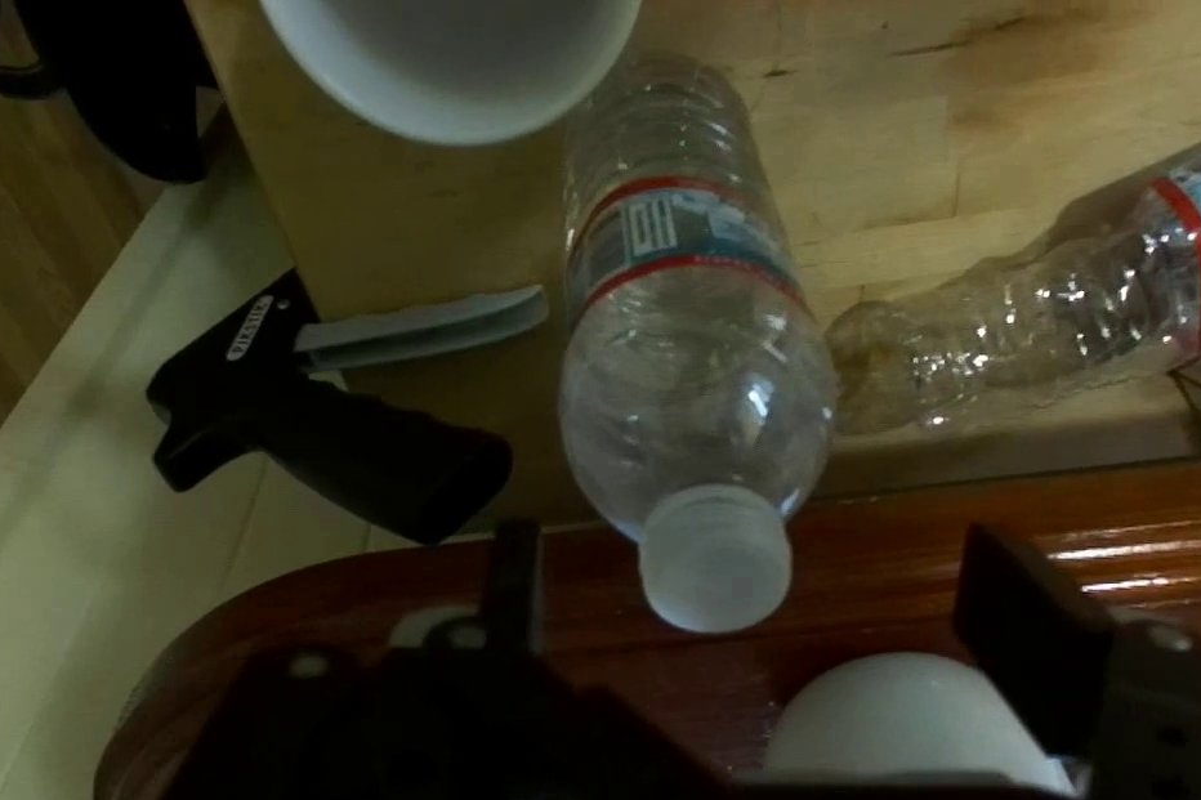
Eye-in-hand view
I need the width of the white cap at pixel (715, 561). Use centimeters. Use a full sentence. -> The true width of the white cap at pixel (715, 561) is 3 centimeters.
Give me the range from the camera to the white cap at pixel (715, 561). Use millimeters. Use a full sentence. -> Relative to the camera, the white cap at pixel (715, 561) sits at a depth of 173 millimeters.
